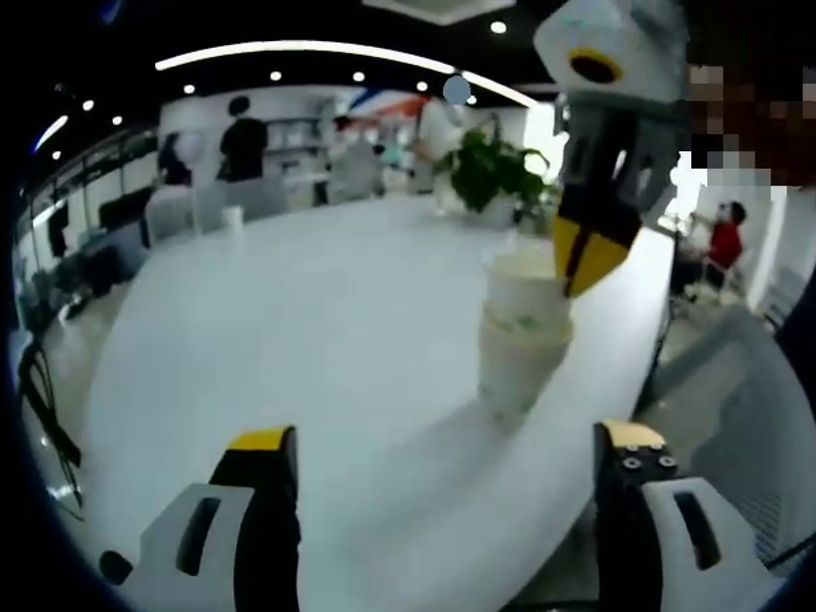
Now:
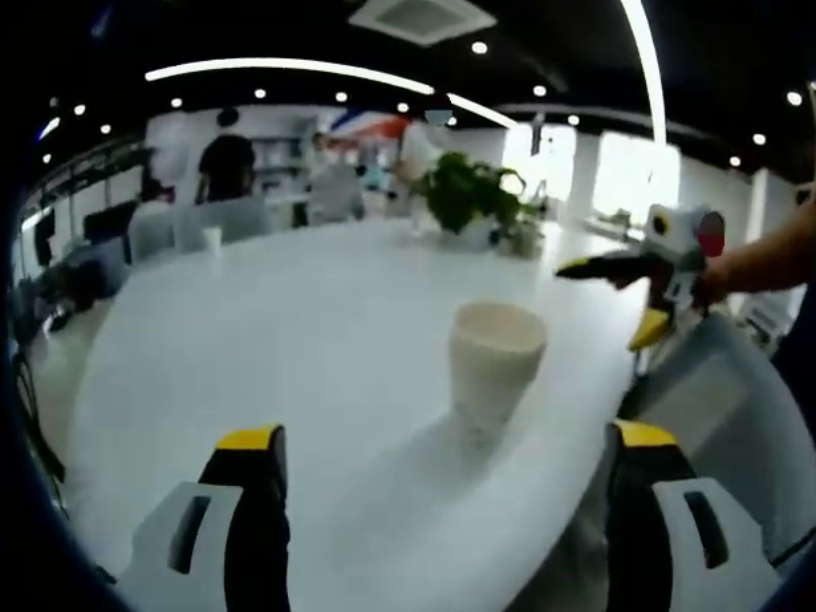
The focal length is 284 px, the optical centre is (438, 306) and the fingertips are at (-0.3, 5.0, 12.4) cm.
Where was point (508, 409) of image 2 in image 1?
[532, 395]
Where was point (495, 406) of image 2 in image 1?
[518, 392]
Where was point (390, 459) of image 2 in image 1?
[409, 447]
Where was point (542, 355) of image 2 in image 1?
[567, 340]
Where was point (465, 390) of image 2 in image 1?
[489, 375]
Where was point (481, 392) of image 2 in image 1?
[504, 378]
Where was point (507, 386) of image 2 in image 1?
[534, 369]
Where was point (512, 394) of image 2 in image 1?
[536, 380]
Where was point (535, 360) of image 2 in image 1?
[563, 342]
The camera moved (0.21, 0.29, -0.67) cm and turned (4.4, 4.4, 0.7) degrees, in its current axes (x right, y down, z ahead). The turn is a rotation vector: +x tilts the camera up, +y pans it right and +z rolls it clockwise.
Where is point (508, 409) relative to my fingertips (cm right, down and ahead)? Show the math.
Same point in image 1: (532, 395)
Lens distortion: small
With the camera's turn undone = (532, 395) rotated by (-4.4, -4.4, -0.7) degrees = (512, 416)
Disparity in y = 416 − 409 = 7 px, too small to triangulate
Depth ≈ 20.5 cm
Right of the camera ≈ 5.5 cm
Down from the camera ≈ 8.0 cm
From the fingertips = (right, down, depth) − fingertips = (5.5, 8.0, 20.5) − (-0.3, 5.0, 12.4) = (5.8, 3.0, 8.1) cm
Would the fingertips close on that exact spot? no
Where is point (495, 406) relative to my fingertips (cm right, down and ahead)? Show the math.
Same point in image 1: (518, 392)
Lens distortion: small
With the camera's turn undone = (518, 392) rotated by (-4.4, -4.4, -0.7) degrees = (498, 414)
Disparity in y = 414 − 406 = 8 px, too small to triangulate
Depth ≈ 19.6 cm
Right of the camera ≈ 4.2 cm
Down from the camera ≈ 7.3 cm
From the fingertips = (right, down, depth) − fingertips = (4.2, 7.3, 19.6) − (-0.3, 5.0, 12.4) = (4.5, 2.3, 7.2) cm
Would the fingertips close on that exact spot? no
